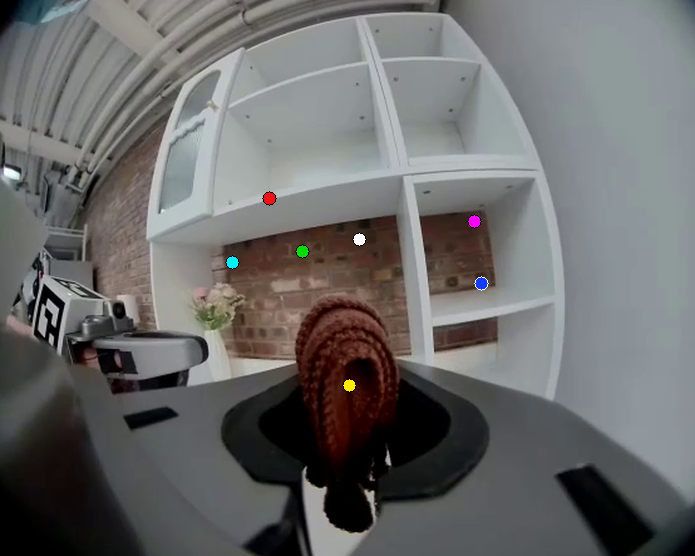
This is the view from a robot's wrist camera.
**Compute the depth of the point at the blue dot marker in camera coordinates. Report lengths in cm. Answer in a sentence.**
Seen from the camera, the point at the blue dot marker lies at a depth of 55.5 cm.

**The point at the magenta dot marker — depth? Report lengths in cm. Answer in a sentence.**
In this image, the depth of the point at the magenta dot marker is roughly 54.8 cm.

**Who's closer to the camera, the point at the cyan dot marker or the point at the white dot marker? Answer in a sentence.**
Comparing the point at the cyan dot marker and the point at the white dot marker, the smaller distance from the camera belongs to the point at the white dot marker.

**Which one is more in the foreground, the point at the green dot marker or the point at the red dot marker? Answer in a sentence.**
Looking at the point at the green dot marker and the point at the red dot marker, the camera sits closer to the point at the red dot marker.

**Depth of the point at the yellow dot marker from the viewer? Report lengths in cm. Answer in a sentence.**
The point at the yellow dot marker appears at a camera distance of 5.3 cm.

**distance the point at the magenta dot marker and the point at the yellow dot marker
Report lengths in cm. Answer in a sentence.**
The point at the magenta dot marker and the point at the yellow dot marker are 69.4 cm apart.

